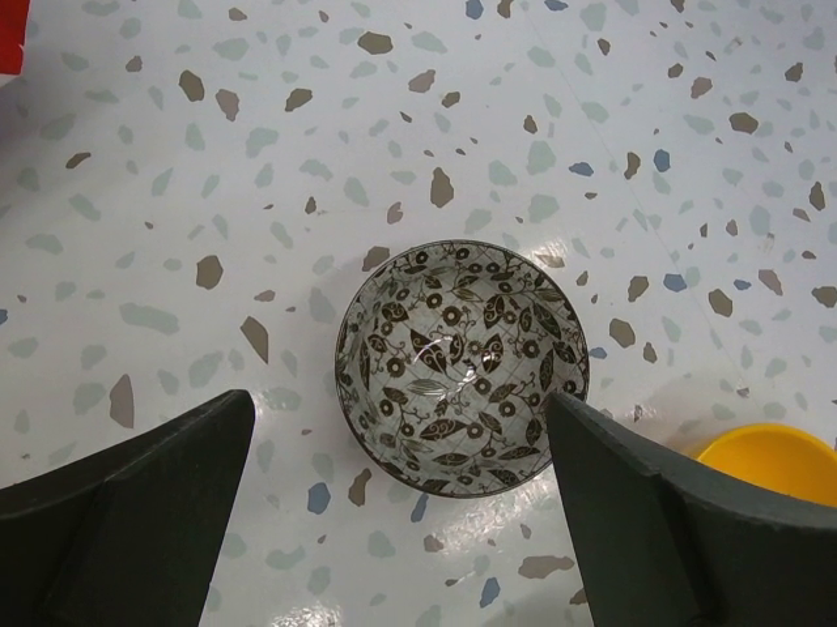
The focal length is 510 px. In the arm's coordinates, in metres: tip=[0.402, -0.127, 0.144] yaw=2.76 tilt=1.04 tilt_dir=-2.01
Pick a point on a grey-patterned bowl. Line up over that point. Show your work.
Grey-patterned bowl: pixel (461, 336)
Spot straight below the gripper: (384, 408)
Gap right in the image ≈ 0.041 m
Gap up in the image ≈ 0.040 m
Image right, in the arm's axes = (cos(yaw), sin(yaw)) = (cos(2.76), sin(2.76)) = (-0.928, 0.372)
Image up, in the arm's axes = (-sin(yaw), cos(yaw)) = (-0.372, -0.928)
Move = gap right × image right + gap up × image up = 0.041 × (-0.928, 0.372) + 0.040 × (-0.372, -0.928) = (-0.053, -0.022) m
New position = tip + move = (0.402, -0.127) + (-0.053, -0.022) = (0.349, -0.149) m
Distance to move = √((-0.053)² + (-0.022)²) = 0.057 m
Lined up before the move (within 0.02 m)? 0.057 ≥ 0.02, so no
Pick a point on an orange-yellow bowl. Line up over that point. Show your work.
Orange-yellow bowl: pixel (780, 457)
Spot straight below the gripper: (384, 408)
Gap right in the image ≈ 0.205 m
Gap up in the image ≈ -0.024 m
Image right, in the arm's axes = (cos(yaw), sin(yaw)) = (cos(2.76), sin(2.76)) = (-0.928, 0.372)
Image up, in the arm's axes = (-sin(yaw), cos(yaw)) = (-0.372, -0.928)
Move = gap right × image right + gap up × image up = 0.205 × (-0.928, 0.372) + (-0.024) × (-0.372, -0.928) = (-0.181, 0.099) m
New position = tip + move = (0.402, -0.127) + (-0.181, 0.099) = (0.221, -0.028) m
Distance to move = √((-0.181)² + 0.099²) = 0.206 m
Lined up before the move (within 0.02 m)? 0.206 ≥ 0.02, so no
